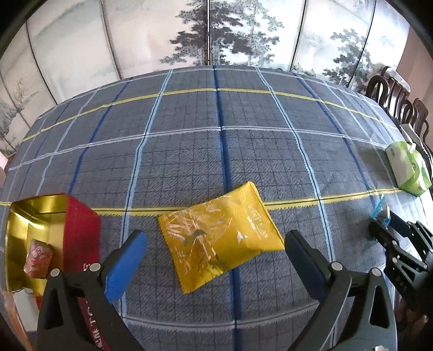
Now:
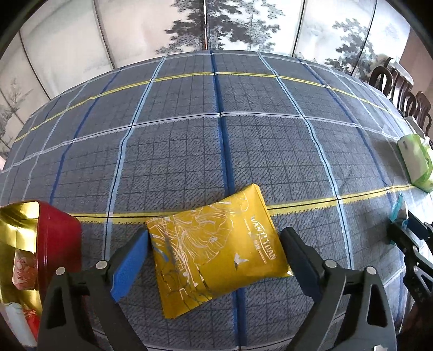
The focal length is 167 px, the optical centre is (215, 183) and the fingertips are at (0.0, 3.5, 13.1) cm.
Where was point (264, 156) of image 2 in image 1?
[256, 164]
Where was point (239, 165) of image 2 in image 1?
[235, 171]
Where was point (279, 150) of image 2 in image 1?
[269, 159]
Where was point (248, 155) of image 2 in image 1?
[243, 163]
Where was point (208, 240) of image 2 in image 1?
[216, 223]
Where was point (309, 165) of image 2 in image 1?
[294, 171]
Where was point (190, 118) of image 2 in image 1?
[196, 131]
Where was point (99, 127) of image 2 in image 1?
[114, 133]
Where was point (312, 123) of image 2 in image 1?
[300, 135]
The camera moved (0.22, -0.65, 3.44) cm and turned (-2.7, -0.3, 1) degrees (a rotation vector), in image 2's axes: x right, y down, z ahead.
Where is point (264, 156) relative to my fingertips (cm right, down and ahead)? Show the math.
Match in image 1: (256, 164)
Lens distortion: small
Corrected for the turn = (256, 164) rotated by (2.7, 0.3, -1) degrees = (257, 155)
Shift in x = 257 − 264 = -7 px, too small to triangulate
Estimated depth ≈ 14.5 cm
Right of the camera ≈ 4.4 cm
Down from the camera ≈ -2.5 cm
Offset = (right, down, depth) − fingertips = (4.4, -2.5, 14.5) − (0.0, 3.5, 13.1) = (4.4, -6.0, 1.4) cm
Would the fingertips close on that exact spot? no
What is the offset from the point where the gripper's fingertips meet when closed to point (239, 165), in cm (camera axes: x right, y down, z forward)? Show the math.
Match in image 1: (235, 171)
Lens distortion: small
Corrected for the turn = (235, 171) rotated by (2.7, 0.3, -1) degrees = (236, 163)
Shift in x = 236 − 239 = -3 px, too small to triangulate
Estimated depth ≈ 14.0 cm
Right of the camera = (x − centre x) × depth ÷ focal length = (239 − 215) × 14.0 ÷ 167 = 2.0 cm
Down from the camera = (y − centre y) × depth ÷ focal length = (165 − 183) × 14.0 ÷ 167 = -1.5 cm
Offset = (right, down, depth) − fingertips = (2.0, -1.5, 14.0) − (0.0, 3.5, 13.1) = (2.0, -5.0, 0.9) cm
Would the fingertips close on that exact spot? no
